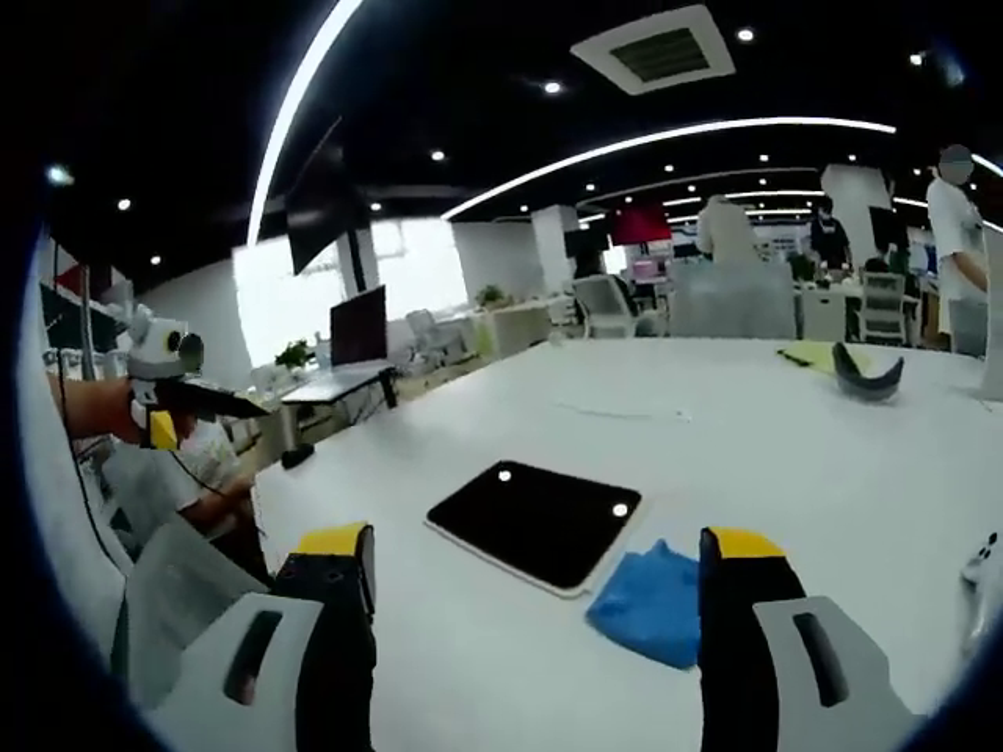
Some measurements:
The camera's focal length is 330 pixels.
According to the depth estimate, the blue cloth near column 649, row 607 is 20.2 cm from the camera.
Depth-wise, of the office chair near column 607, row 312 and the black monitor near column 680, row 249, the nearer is the office chair.
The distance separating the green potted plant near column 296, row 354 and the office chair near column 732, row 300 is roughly 305.0 cm.
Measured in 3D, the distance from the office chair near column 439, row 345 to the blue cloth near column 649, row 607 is 429.0 cm.
